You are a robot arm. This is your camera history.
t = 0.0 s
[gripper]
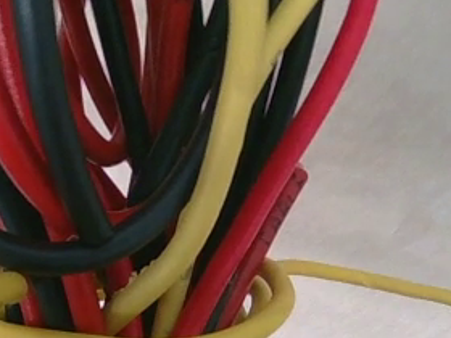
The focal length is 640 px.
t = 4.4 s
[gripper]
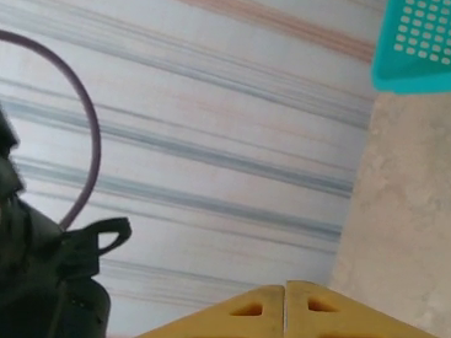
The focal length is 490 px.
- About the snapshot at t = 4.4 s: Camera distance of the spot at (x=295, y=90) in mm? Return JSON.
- {"answer_mm": 744}
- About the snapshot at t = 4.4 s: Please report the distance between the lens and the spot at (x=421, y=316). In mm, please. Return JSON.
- {"answer_mm": 502}
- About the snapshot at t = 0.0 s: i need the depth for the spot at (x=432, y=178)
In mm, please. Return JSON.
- {"answer_mm": 181}
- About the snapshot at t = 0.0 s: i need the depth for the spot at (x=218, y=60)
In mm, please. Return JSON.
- {"answer_mm": 71}
